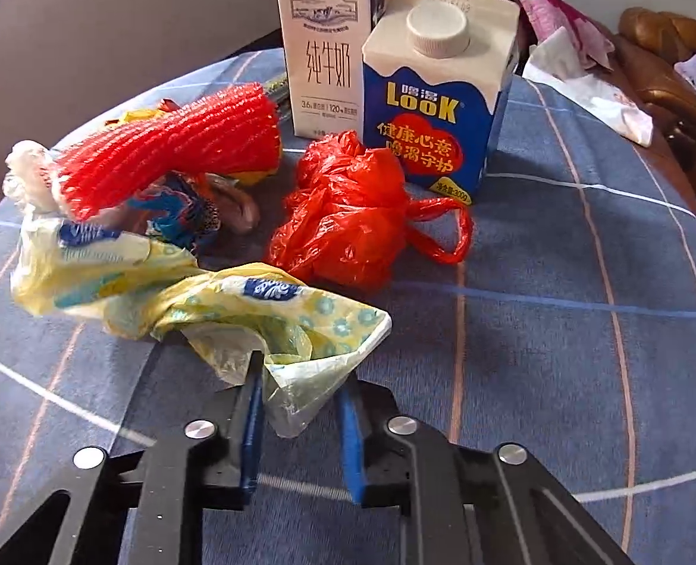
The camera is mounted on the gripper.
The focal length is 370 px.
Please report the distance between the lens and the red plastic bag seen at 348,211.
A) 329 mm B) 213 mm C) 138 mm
C
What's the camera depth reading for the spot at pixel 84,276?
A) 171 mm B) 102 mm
B
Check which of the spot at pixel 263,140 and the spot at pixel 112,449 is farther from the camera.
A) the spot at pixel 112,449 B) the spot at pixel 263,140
B
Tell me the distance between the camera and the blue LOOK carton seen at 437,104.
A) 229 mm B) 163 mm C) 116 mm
B
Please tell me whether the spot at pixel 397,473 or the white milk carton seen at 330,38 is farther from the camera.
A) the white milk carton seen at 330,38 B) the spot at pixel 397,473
A
